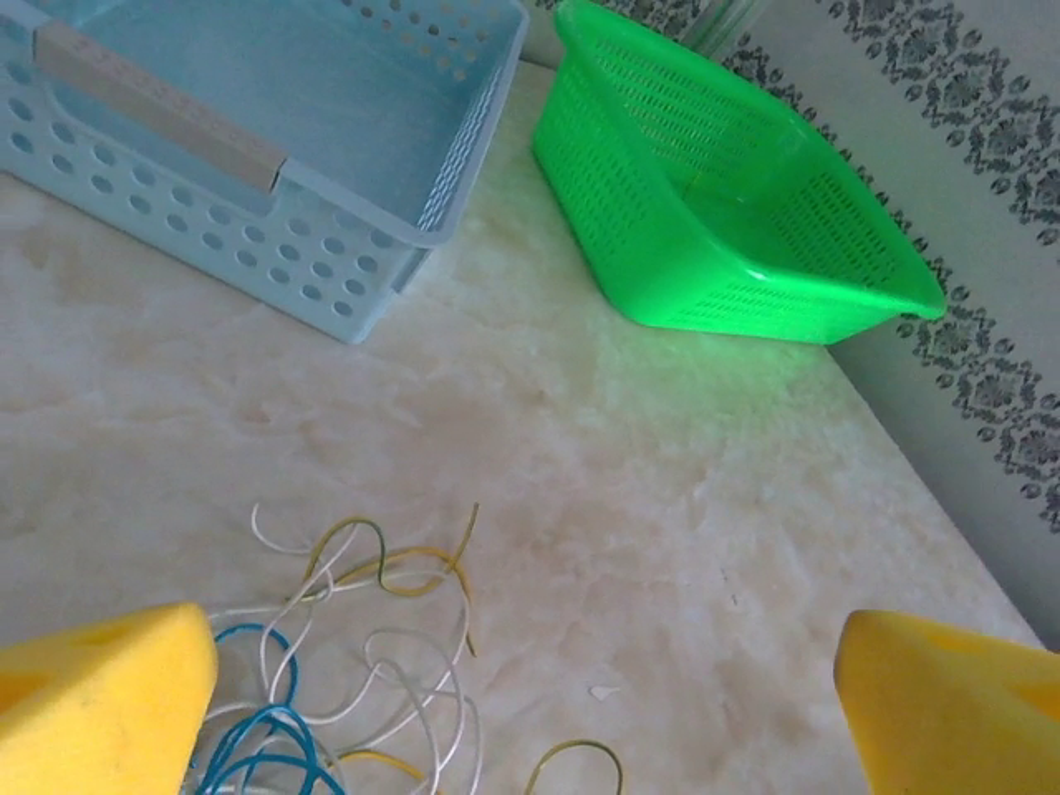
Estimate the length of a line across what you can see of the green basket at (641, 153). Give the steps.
Physical size ≈ 32.1 cm
Edges: (539, 122), (913, 314)
Apparent size = √((913 - 539)² + (314 - 122)²) = 420 px
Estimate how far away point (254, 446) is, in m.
0.255
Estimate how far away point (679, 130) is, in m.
0.591
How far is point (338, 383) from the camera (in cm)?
29.3
